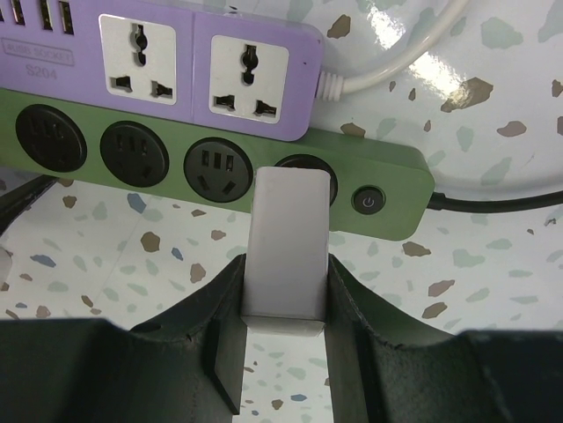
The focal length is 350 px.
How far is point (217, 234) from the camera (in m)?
0.239
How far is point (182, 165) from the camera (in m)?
0.183
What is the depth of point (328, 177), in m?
0.143
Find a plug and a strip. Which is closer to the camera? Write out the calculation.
Plug: at (289, 229), depth ≈ 13.3 cm
Strip: at (400, 189), depth ≈ 17.6 cm
Comparison: 13.3 < 17.6
Answer: plug
